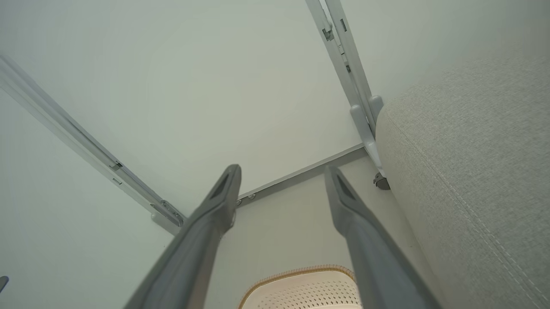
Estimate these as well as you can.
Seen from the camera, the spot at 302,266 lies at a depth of 67.8 cm.
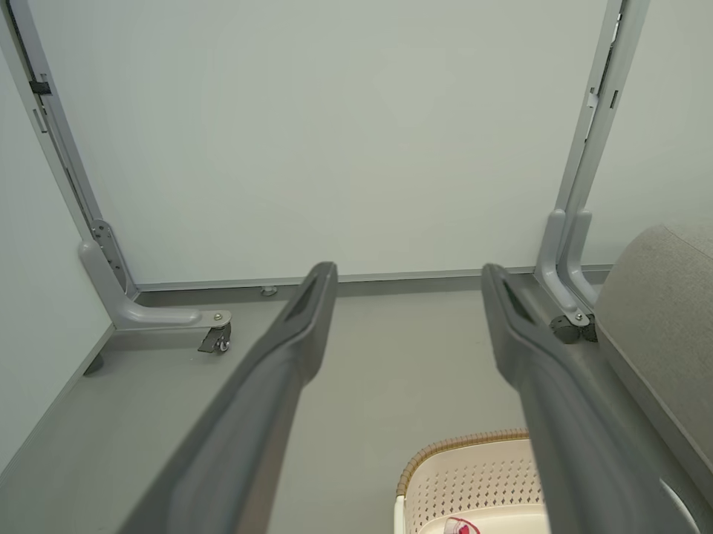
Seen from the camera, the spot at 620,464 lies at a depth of 5.4 cm.
